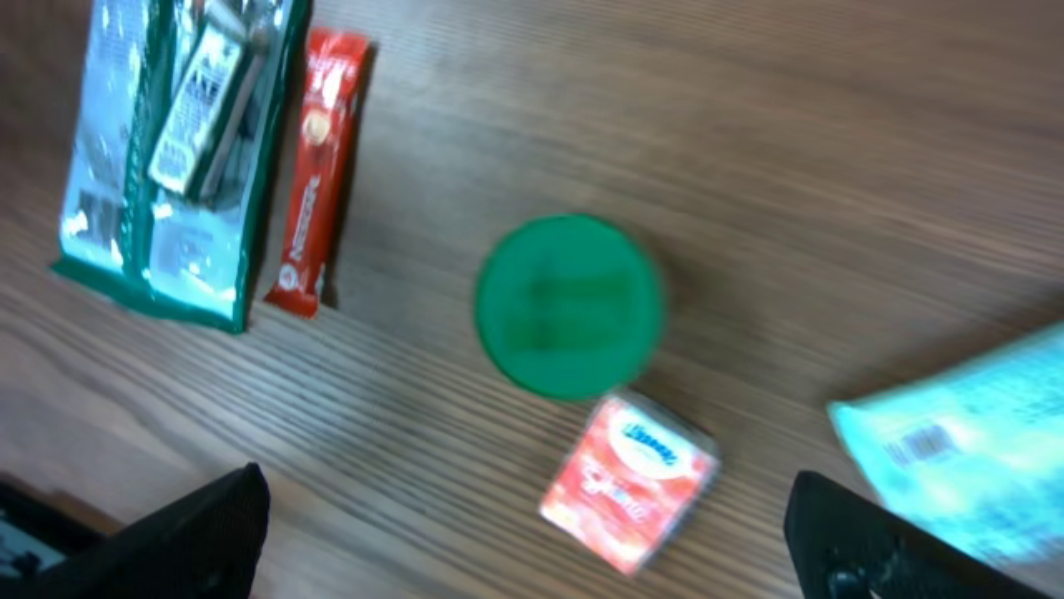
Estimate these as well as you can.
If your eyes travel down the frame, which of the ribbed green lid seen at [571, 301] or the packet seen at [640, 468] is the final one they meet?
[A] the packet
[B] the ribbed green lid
A
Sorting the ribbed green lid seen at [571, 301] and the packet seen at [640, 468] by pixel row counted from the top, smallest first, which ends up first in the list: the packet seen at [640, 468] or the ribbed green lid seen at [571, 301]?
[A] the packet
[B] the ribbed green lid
B
